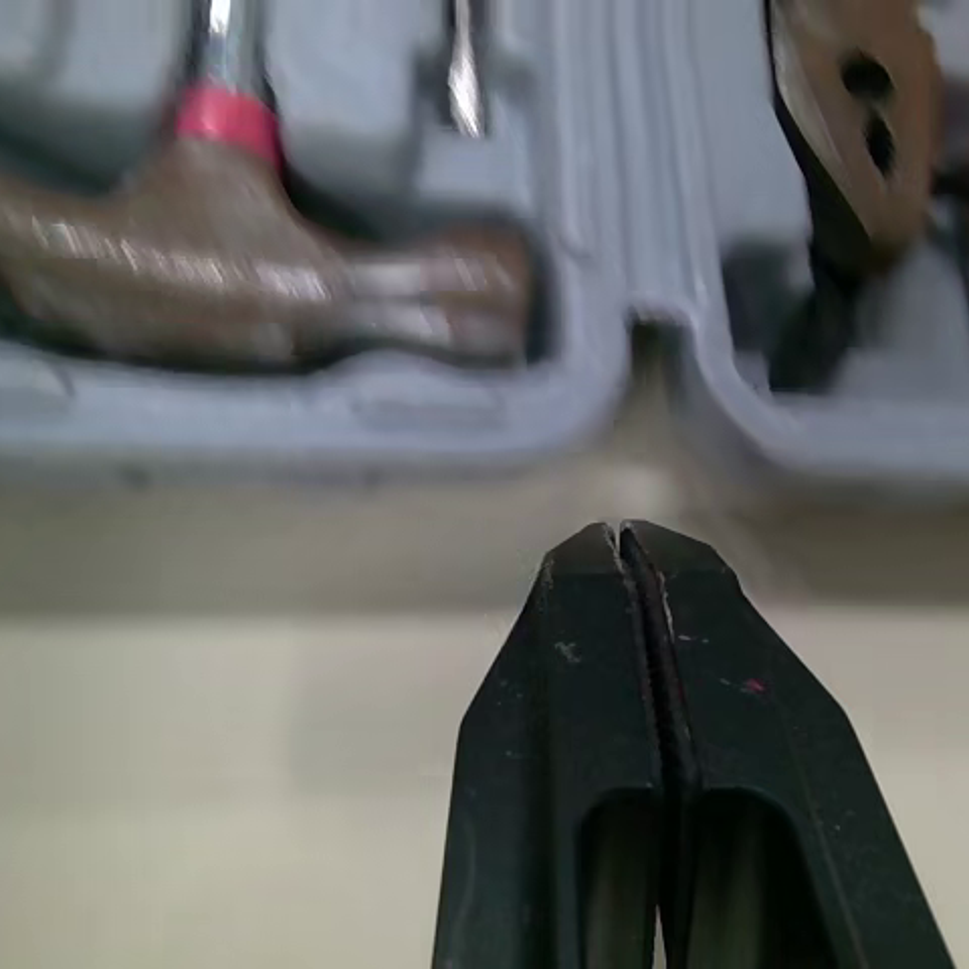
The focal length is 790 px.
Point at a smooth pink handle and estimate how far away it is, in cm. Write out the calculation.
Location: (214, 116)
Edge pixels: (183, 105), (279, 137)
Span in pixels = sqrt((279 - 183)^2 + (137 - 105)^2) = 101 px
Physical span ≈ 1.1 cm
Depth = focal length * physical span / span in pixels = 790 * 1.1 / 101 = 8.6 cm
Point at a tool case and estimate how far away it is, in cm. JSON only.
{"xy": [636, 150], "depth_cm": 9.7}
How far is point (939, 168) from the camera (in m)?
0.121
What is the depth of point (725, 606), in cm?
7.4
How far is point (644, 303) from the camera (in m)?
0.090
